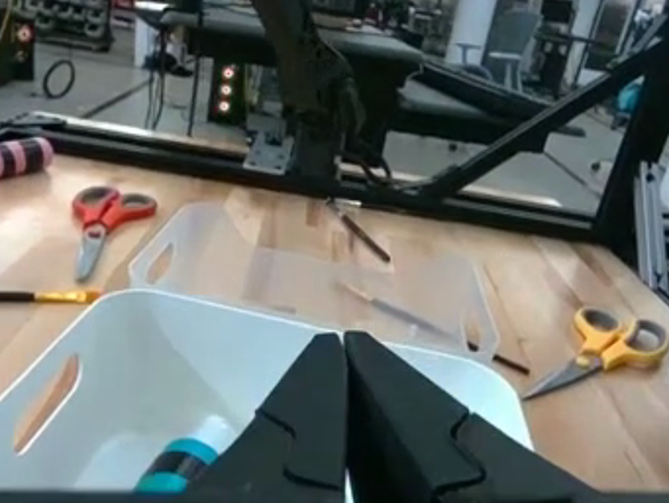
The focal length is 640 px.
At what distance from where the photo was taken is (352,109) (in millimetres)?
730

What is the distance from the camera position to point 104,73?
13.553 feet

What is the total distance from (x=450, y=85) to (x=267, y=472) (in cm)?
121.0

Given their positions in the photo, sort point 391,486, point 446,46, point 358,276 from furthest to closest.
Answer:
point 446,46, point 358,276, point 391,486

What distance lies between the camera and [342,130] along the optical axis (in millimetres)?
738

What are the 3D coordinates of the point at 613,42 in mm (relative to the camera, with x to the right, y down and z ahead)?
(1676, -1266, 3952)

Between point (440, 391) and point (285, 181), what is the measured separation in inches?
26.77

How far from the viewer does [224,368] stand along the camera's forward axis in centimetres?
32.2

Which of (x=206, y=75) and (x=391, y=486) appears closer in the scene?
(x=391, y=486)

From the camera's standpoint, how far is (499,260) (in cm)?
67.5

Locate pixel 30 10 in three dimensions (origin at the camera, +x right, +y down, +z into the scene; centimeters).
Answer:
(-193.0, -152.5, 386.0)

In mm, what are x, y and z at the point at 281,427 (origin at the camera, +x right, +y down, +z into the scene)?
(-6, 20, 71)

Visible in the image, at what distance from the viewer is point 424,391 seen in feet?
0.272

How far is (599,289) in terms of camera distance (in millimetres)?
650

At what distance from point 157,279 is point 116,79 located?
13.220ft

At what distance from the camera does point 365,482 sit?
85mm

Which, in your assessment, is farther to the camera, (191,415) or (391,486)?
(191,415)

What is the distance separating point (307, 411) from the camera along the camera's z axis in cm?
7.5

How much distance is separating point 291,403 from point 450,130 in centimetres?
113.0

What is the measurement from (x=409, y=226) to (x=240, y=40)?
21.38 inches

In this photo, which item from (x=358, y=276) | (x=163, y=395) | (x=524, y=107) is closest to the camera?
(x=163, y=395)

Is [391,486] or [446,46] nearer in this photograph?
[391,486]

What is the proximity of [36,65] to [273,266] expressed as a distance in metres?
4.191
